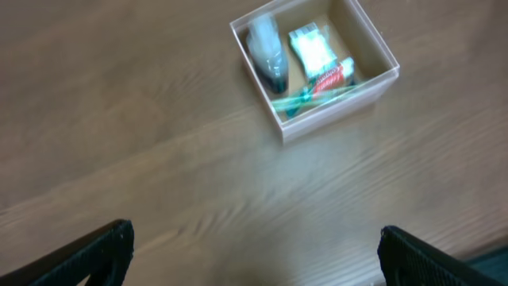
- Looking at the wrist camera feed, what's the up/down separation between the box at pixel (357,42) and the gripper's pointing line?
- 3.6 cm up.
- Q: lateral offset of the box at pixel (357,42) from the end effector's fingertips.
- 17.1 cm right.
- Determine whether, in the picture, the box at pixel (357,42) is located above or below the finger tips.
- Above.
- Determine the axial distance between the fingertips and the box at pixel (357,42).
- 38.6 cm.
